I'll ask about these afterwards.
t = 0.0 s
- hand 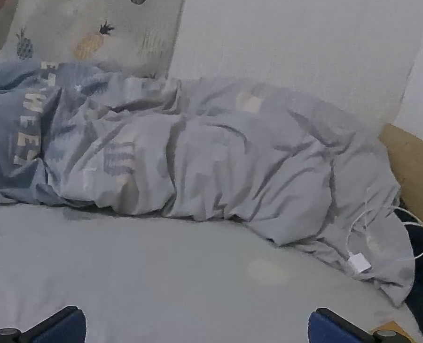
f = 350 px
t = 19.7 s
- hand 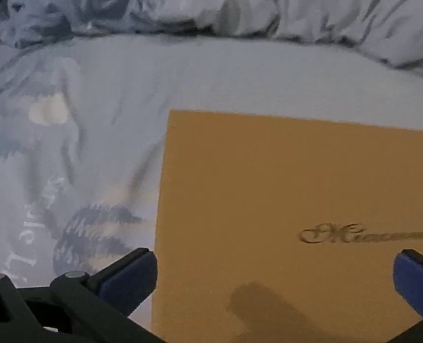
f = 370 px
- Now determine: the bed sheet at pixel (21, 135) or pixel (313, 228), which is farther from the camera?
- The bed sheet at pixel (21, 135).
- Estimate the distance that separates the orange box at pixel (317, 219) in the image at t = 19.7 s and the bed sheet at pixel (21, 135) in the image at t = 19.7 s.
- 41.4 cm.
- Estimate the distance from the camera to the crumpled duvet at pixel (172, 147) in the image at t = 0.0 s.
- 92.8 cm.
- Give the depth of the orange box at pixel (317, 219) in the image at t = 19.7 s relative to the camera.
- 23.0 cm.
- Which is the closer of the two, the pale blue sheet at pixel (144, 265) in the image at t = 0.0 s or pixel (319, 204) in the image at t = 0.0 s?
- The pale blue sheet at pixel (144, 265) in the image at t = 0.0 s.
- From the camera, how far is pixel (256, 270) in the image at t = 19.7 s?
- 19.9 cm.
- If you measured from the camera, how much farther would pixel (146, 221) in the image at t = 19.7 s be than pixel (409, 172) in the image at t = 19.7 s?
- 8.8 cm.
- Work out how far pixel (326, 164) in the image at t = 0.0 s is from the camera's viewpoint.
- 105.1 cm.
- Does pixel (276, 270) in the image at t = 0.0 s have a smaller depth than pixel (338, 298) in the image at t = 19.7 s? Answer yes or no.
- No.
